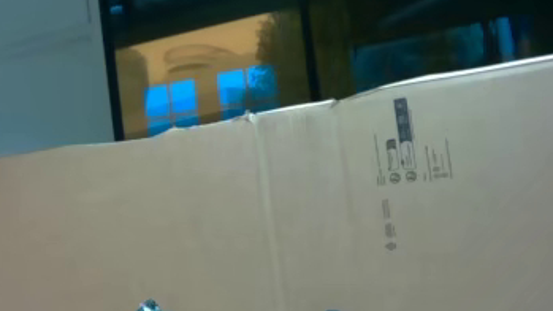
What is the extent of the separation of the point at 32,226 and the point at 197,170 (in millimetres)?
412

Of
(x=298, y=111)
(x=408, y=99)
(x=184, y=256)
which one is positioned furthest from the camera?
(x=184, y=256)

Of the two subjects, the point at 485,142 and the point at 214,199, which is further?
the point at 214,199

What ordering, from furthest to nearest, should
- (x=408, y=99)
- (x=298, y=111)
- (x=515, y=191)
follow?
1. (x=298, y=111)
2. (x=408, y=99)
3. (x=515, y=191)

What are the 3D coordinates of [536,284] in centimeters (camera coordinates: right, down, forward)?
(35.6, 17.7, 72.4)

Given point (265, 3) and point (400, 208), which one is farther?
point (265, 3)

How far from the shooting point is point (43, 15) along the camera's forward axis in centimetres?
328.2

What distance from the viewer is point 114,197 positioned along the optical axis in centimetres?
97.2

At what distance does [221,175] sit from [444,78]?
0.395m

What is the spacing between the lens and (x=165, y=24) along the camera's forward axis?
120.82 inches

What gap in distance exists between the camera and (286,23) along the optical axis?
2841mm

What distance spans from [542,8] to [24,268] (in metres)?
2.439

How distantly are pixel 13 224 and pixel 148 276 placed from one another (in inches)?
14.06

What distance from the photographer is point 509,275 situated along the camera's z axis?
73.6 cm

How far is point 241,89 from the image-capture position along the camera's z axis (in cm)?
293.1

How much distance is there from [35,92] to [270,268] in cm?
297.1

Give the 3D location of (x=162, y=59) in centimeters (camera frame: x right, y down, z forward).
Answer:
(-69.5, -58.2, 308.0)

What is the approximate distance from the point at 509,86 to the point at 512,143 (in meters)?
0.081

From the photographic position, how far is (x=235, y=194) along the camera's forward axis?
88.3 centimetres

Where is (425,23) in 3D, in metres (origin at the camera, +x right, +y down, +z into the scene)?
(0.748, -0.669, 2.618)

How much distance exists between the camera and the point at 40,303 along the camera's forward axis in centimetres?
103.3

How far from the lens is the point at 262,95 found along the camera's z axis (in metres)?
2.896

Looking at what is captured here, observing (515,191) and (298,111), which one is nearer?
(515,191)
